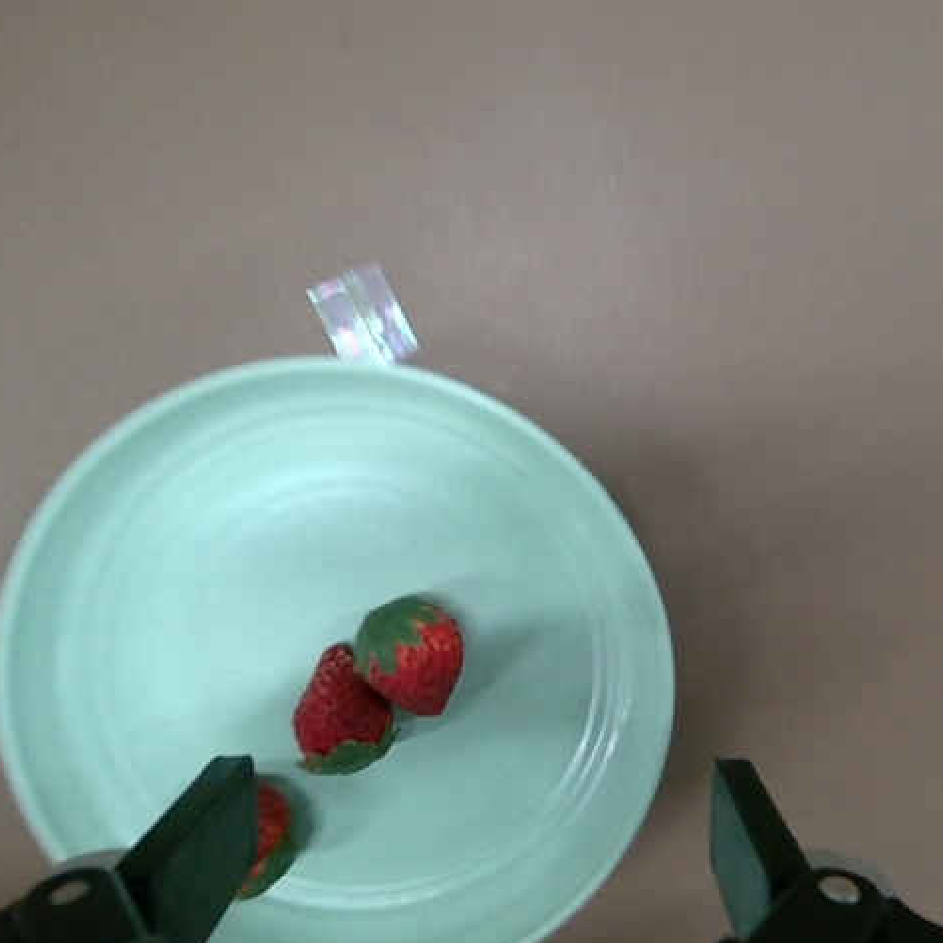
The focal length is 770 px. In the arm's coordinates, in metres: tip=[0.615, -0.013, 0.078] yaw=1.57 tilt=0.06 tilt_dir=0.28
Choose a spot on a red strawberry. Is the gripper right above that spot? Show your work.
Red strawberry: at (405, 640)
Where the gripper would land: (497, 643)
Offset right in the image ≈ -0.026 m
Offset up in the image ≈ 0.007 m
Image right, in the arm's axes = (cos(yaw), sin(yaw)) = (cos(1.57), sin(1.57)) = (0.001, 1.000)
Image up, in the arm's axes = (-sin(yaw), cos(yaw)) = (-1.000, 0.001)
Move = offset right · image right + offset up · image up = -0.026 · (0.001, 1.000) + 0.007 · (-1.000, 0.001) = (-0.007, -0.026) m
New position = tip + move = (0.615, -0.013) + (-0.007, -0.026) = (0.608, -0.039) m
Length of the move = √((-0.007)² + (-0.026)²) = 0.027 m
Lined up (within 0.02 m)? 0.027 ≥ 0.02, so no
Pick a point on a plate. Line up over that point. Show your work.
Plate: at (221, 540)
Where the gripper would land: (497, 643)
Offset right in the image ≈ -0.085 m
Offset up in the image ≈ 0.035 m
Image right, in the arm's axes = (cos(yaw), sin(yaw)) = (cos(1.57), sin(1.57)) = (0.001, 1.000)
Image up, in the arm's axes = (-sin(yaw), cos(yaw)) = (-1.000, 0.001)
Move = offset right · image right + offset up · image up = -0.085 · (0.001, 1.000) + 0.035 · (-1.000, 0.001) = (-0.035, -0.085) m
New position = tip + move = (0.615, -0.013) + (-0.035, -0.085) = (0.580, -0.098) m
Length of the move = √((-0.035)² + (-0.085)²) = 0.092 m
Lined up before moving (within 0.02 m)? 0.092 ≥ 0.02, so no
